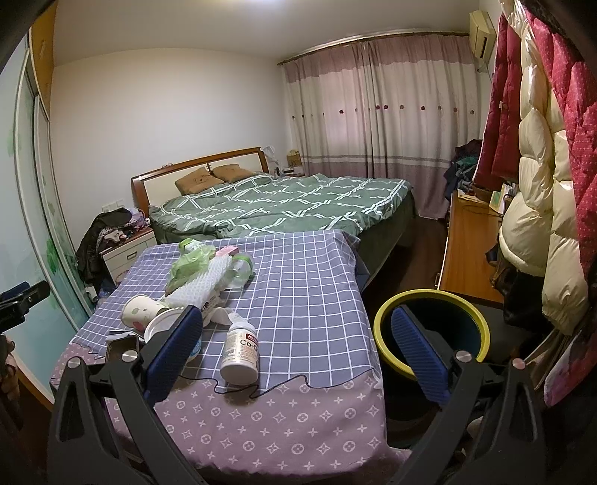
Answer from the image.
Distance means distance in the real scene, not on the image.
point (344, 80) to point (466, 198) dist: 92.9 inches.
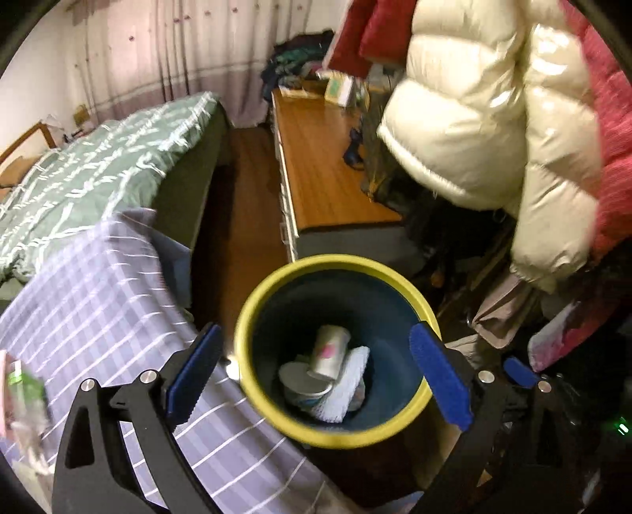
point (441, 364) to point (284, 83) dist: 76.9 inches.
